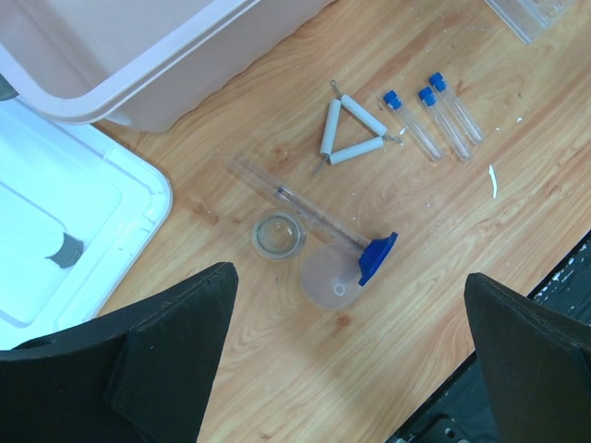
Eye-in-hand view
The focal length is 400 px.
Which way must you shift to be aligned with the white lid at x=54, y=186: left or right? Tell me briefly. Left, as far as I can tell.
Is the white lid at x=54, y=186 beyond where the jaws end up after a 10 cm advance along their pointing direction? Return a boolean. True
